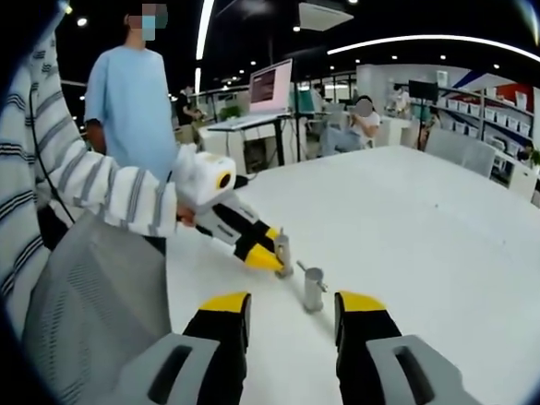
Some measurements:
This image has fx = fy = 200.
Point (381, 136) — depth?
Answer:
295.9 centimetres
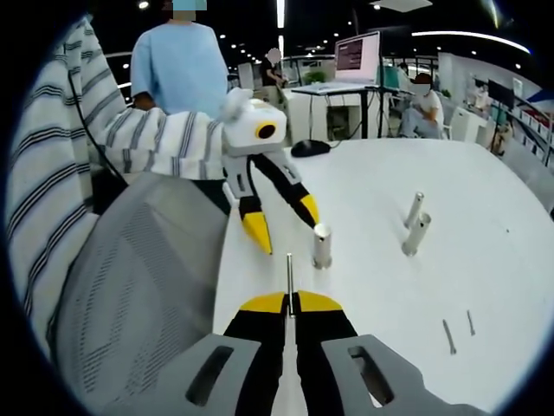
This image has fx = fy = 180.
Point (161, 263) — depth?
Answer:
18.1 centimetres
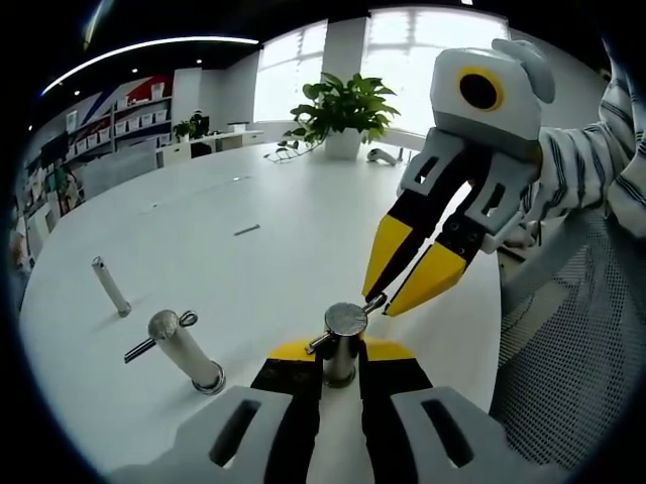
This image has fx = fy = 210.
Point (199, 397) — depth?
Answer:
9.2 centimetres
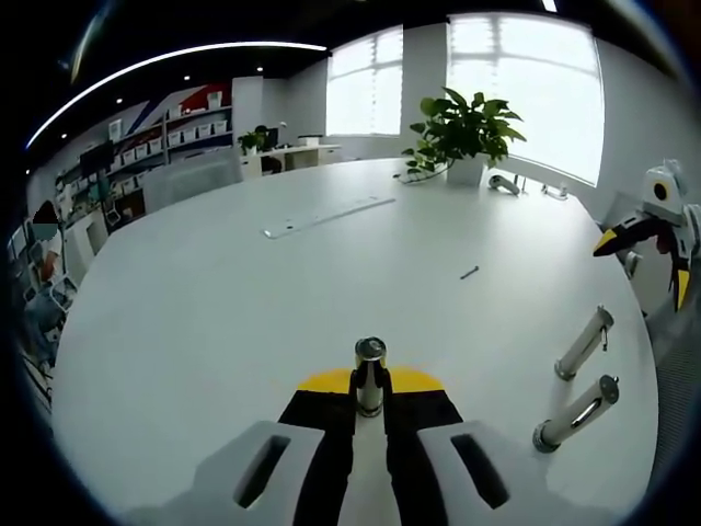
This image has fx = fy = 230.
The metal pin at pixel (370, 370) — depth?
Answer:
10.0 centimetres
